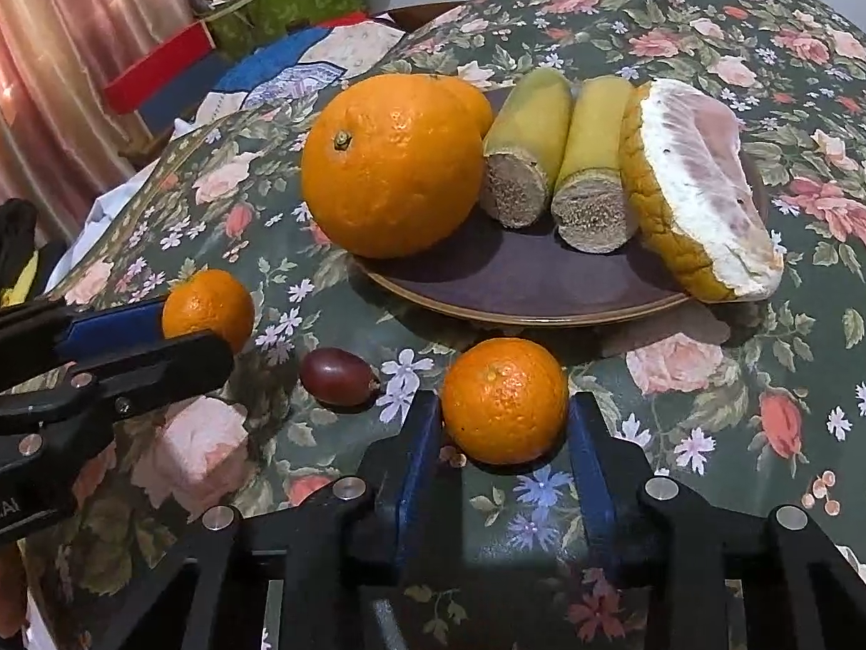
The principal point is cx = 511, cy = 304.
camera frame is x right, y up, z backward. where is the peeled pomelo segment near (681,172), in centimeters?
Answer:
5.6, 3.9, -12.4
